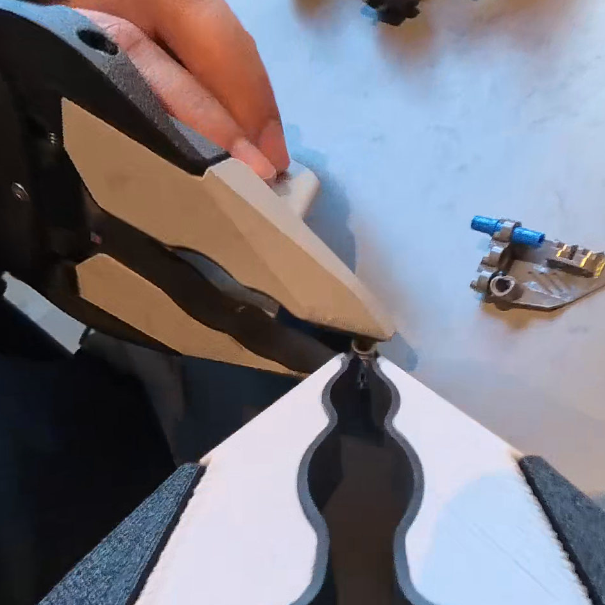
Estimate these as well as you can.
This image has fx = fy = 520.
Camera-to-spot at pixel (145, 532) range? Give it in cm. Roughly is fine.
8

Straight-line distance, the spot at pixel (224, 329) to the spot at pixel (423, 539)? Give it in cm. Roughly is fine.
11

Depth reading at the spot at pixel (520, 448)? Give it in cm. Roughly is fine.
14

